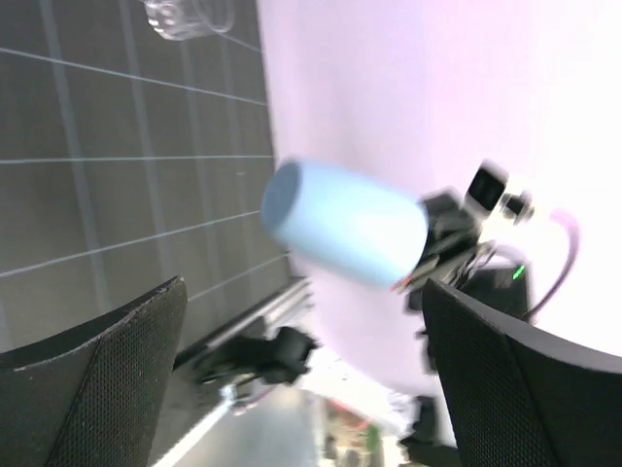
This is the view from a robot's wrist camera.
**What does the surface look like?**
It is dark grey with a grid of pale lines.

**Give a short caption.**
A gripper's view of a gridded dark surface and a blurry light blue object.

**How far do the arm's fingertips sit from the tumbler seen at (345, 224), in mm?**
Close to 105 millimetres.

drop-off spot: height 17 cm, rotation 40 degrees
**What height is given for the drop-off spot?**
17 cm

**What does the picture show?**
A tilted, blurry view between two dark gripper fingers shows a dark surface with a pale grid, a clear glass-like object, a light blue object and some black equipment near a white wall.

